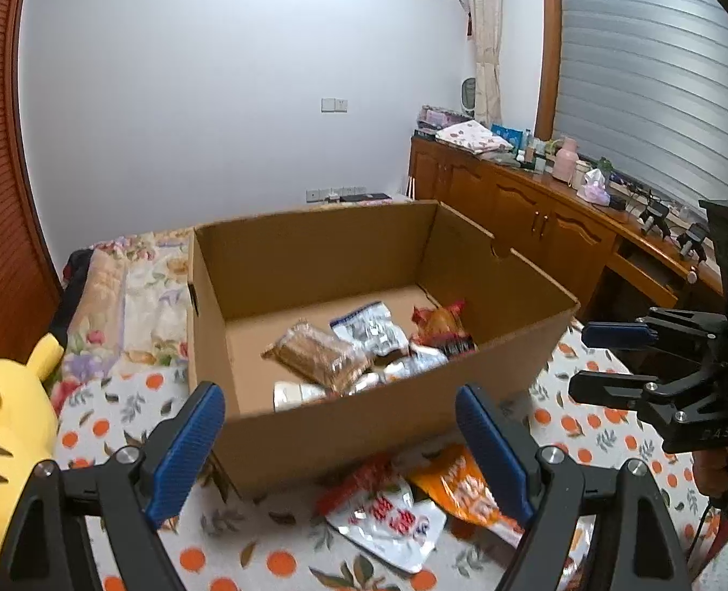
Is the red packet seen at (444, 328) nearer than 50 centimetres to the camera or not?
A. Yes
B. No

A.

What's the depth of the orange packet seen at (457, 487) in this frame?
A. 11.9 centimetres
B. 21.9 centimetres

B.

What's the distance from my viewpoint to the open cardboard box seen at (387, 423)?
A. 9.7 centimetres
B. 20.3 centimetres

B.

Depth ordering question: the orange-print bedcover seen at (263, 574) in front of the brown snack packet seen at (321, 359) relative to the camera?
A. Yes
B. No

A.

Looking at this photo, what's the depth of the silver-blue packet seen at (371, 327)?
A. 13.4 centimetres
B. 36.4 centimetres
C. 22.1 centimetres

B.

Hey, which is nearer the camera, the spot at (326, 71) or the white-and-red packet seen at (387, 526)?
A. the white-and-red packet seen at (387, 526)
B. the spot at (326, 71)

A.

